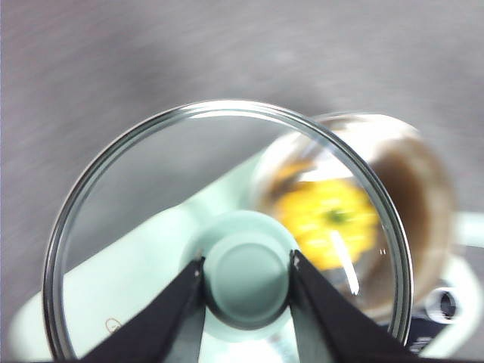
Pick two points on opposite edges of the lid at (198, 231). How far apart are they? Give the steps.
True size: about 15.2 cm
Endpoints: (53, 231), (402, 231)
Size in the image = 402 - 53 = 349 px
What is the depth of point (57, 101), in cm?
39.5
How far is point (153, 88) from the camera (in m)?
0.409
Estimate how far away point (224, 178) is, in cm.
33.4
